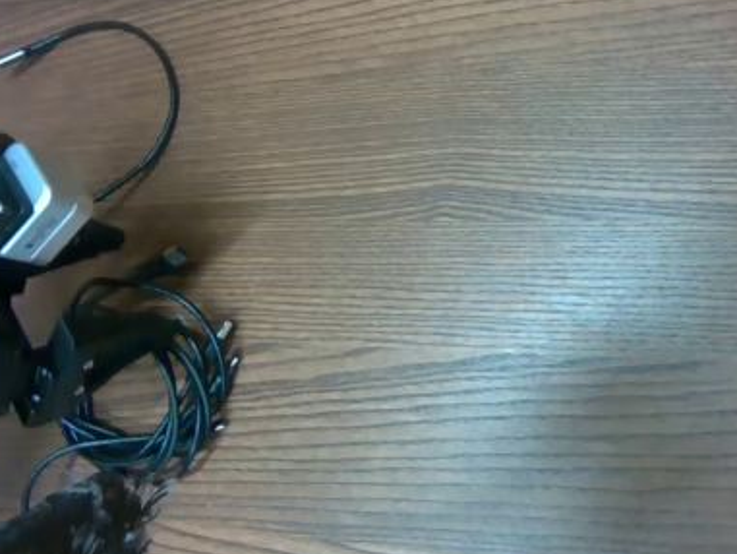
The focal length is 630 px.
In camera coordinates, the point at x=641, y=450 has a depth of 33 cm.
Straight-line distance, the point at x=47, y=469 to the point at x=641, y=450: 41 cm.
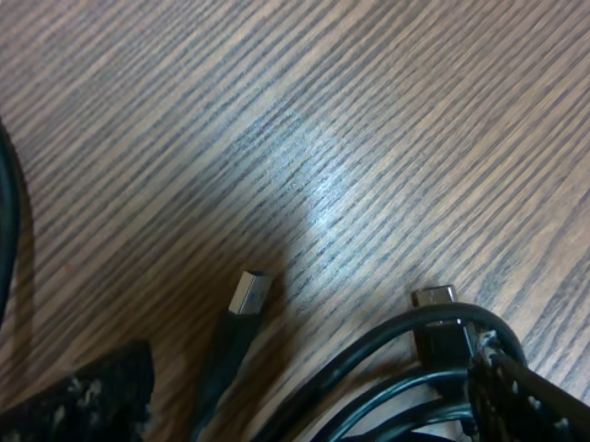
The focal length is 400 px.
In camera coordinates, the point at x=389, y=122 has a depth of 14 cm.
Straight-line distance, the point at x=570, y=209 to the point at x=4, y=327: 20 cm.
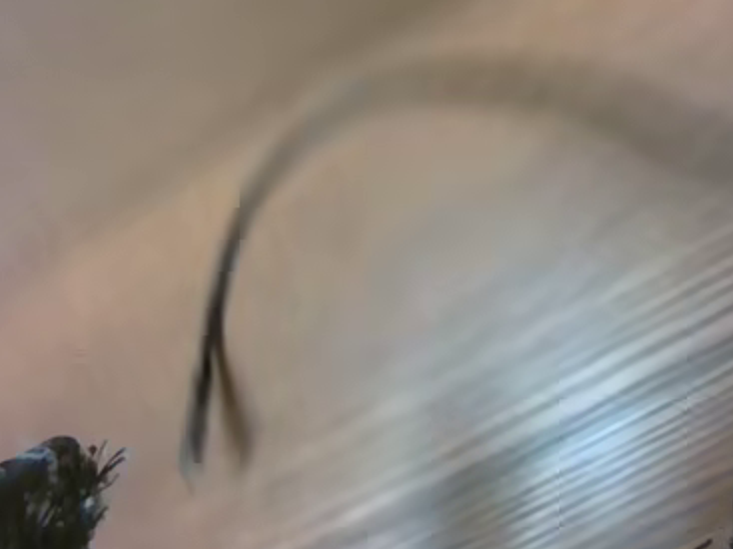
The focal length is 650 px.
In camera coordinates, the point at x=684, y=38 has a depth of 21 cm.
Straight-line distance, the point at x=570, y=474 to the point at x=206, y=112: 20 cm.
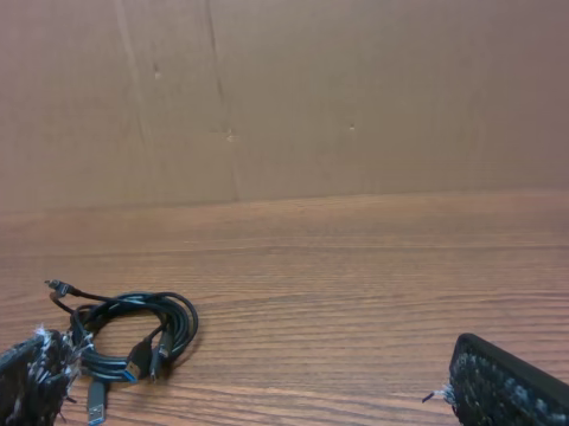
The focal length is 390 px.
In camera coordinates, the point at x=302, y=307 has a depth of 39 cm.
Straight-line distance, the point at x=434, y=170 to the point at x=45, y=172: 68 cm.
